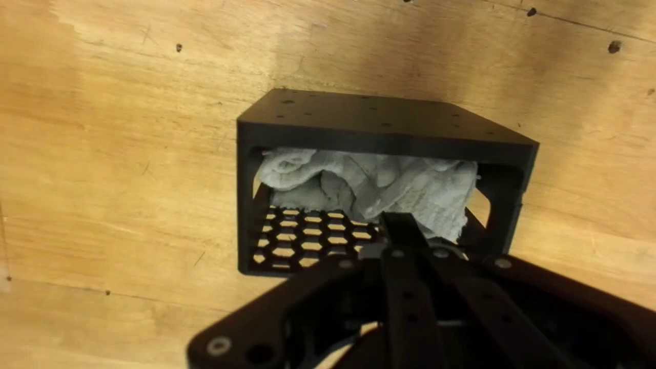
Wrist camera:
Q1. Depth comparison between point <171, 326> and the pale grey towel at <428, 197>: which is farther?
A1. point <171, 326>

Q2. Depth comparison between point <298, 127> and point <138, 302>: which is farther?
A2. point <138, 302>

Q3. Depth comparison between point <13, 157> and point <530, 331>: which is farther?
A3. point <13, 157>

Q4. Depth comparison between point <297, 97> and point <48, 120>: which is farther?
A4. point <48, 120>

